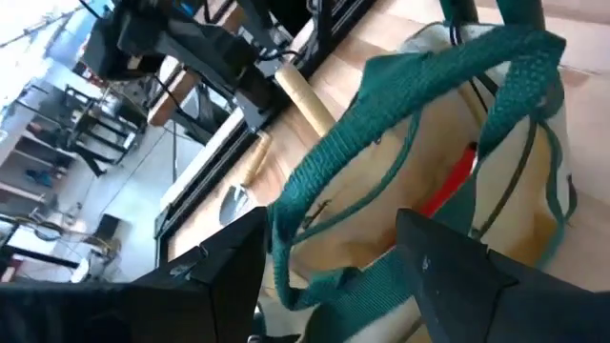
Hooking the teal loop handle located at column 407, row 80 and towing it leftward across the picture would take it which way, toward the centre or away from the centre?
toward the centre
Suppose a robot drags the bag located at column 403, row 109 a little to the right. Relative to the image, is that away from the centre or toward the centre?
away from the centre
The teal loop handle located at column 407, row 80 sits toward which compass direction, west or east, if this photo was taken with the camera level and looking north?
east
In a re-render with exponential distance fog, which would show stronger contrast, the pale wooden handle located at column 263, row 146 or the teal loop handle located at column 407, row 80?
the teal loop handle
